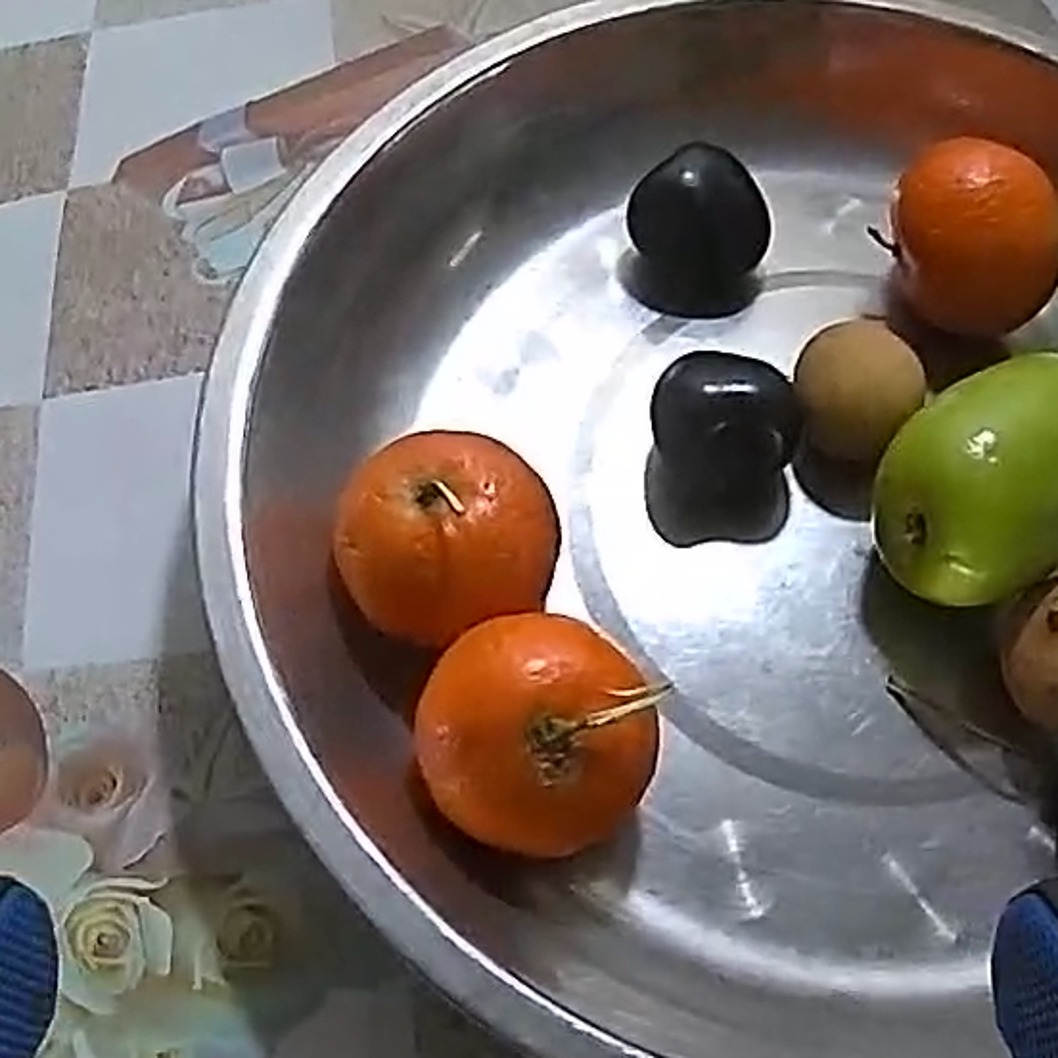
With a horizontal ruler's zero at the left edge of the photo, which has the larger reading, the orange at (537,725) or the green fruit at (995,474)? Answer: the green fruit
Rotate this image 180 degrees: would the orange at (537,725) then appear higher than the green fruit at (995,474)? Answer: yes
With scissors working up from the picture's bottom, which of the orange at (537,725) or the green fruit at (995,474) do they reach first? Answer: the orange
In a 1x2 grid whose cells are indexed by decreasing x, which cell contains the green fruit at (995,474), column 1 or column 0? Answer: column 0
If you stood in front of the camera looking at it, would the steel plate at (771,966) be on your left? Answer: yes
